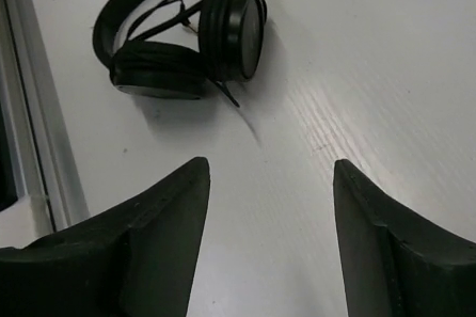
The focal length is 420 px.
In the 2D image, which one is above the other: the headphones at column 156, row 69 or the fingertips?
the headphones at column 156, row 69
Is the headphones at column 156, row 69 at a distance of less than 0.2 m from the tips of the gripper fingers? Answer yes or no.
yes
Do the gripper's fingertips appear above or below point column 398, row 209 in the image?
above
